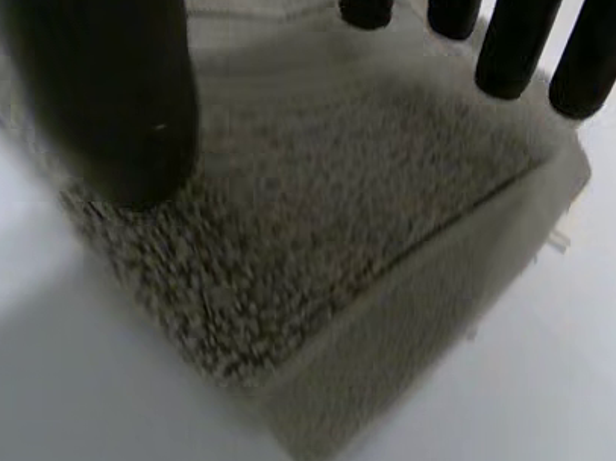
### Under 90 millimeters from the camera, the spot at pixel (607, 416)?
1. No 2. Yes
1.

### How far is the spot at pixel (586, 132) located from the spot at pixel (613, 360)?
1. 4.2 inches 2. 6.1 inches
1.

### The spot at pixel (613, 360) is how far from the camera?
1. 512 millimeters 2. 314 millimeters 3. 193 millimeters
3.

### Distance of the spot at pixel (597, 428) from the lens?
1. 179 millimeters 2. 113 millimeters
1.

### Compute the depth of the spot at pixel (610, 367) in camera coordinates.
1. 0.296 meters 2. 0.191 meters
2.

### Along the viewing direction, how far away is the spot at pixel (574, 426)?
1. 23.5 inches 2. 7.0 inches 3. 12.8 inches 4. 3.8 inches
2.

